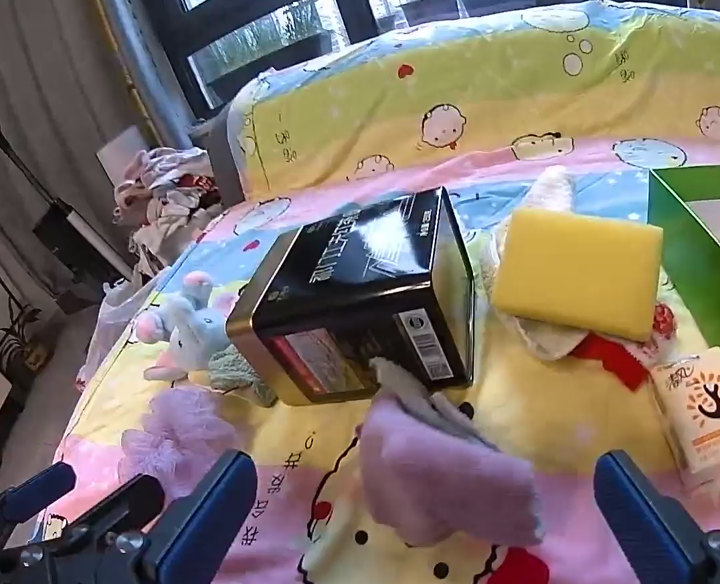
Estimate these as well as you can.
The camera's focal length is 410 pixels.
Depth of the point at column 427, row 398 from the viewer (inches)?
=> I'd say 8.5 inches.
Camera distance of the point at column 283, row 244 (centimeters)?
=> I'd say 32.3 centimeters.
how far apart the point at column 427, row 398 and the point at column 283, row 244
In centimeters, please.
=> I get 17.3 centimeters.
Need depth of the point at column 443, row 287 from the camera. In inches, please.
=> Roughly 9.0 inches.
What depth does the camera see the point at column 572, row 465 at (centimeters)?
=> The depth is 18.6 centimeters.
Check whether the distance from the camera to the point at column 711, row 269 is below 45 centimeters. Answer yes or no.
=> yes
